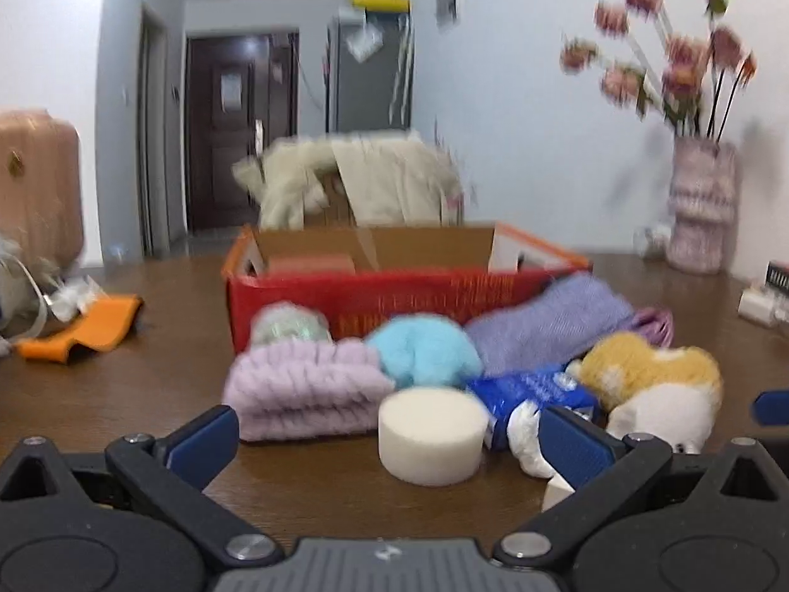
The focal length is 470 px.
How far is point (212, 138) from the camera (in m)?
4.38
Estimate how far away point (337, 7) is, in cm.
416.2
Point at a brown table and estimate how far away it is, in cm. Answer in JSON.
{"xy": [140, 378], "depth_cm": 33.3}
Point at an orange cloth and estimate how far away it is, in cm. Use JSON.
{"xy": [83, 327], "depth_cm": 39.3}
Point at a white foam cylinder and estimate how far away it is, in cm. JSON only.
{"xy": [432, 438], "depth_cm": 23.1}
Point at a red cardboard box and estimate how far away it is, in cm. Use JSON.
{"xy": [393, 292], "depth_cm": 39.6}
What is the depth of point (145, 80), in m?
3.26
